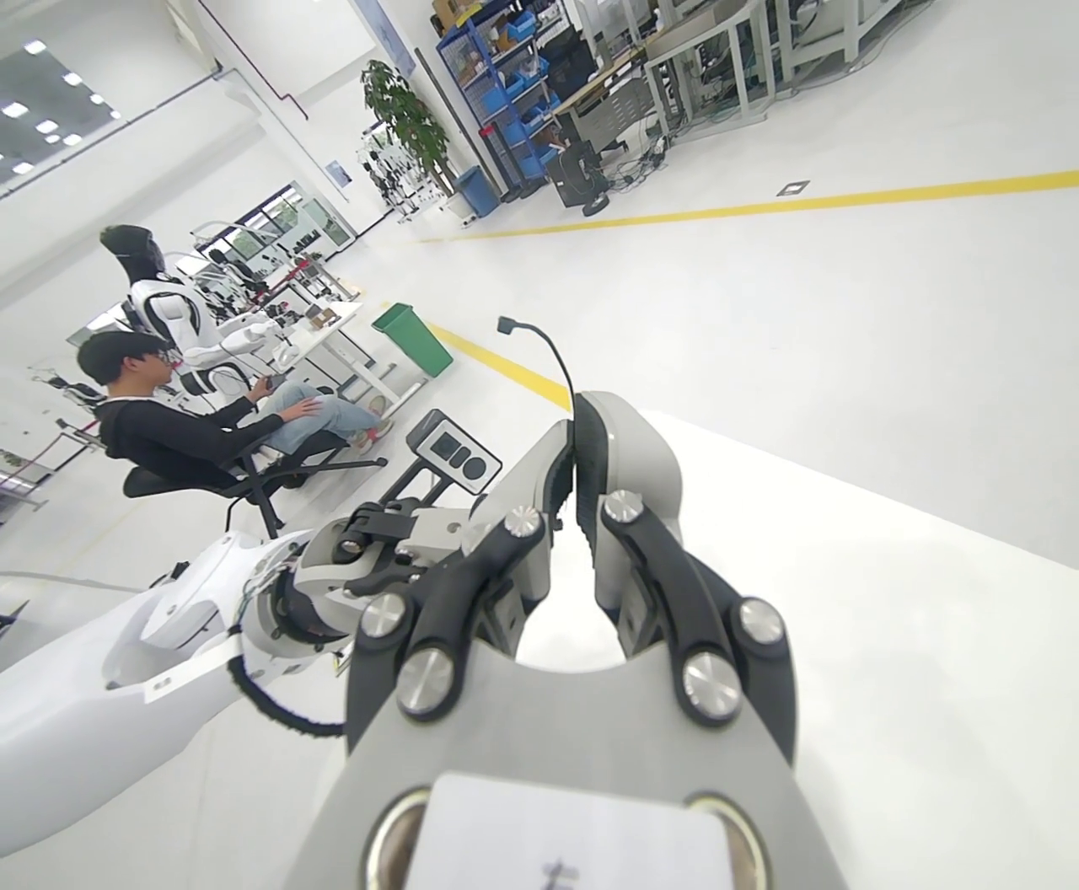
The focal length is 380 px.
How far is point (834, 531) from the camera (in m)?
0.33
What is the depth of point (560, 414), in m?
1.68
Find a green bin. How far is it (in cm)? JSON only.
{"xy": [399, 323], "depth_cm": 232.3}
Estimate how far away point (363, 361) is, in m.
3.12
